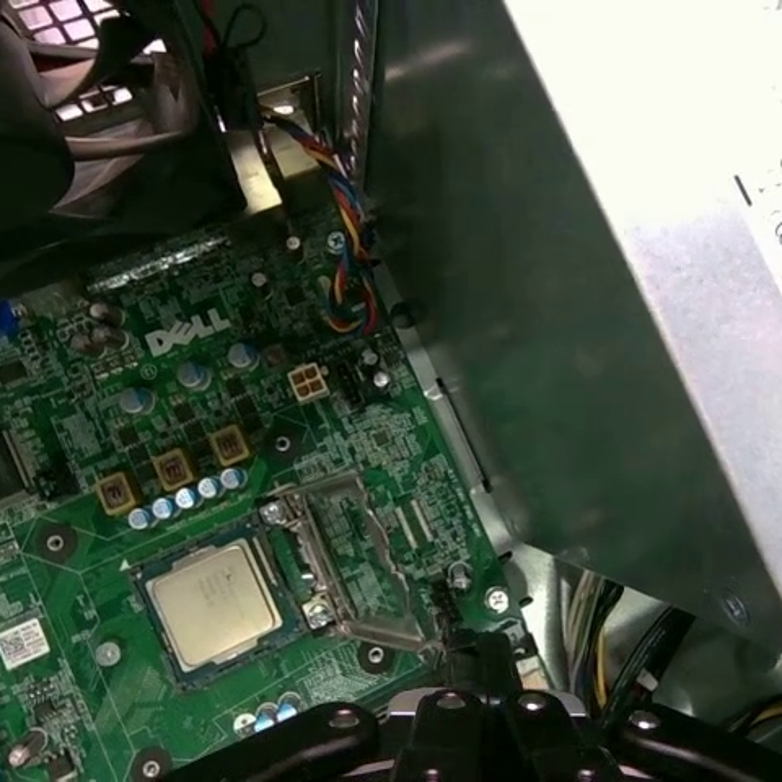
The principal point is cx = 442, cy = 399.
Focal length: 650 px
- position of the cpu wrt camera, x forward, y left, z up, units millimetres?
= 197, 70, -64
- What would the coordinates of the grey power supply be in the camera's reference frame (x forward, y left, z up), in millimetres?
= 84, -28, 9
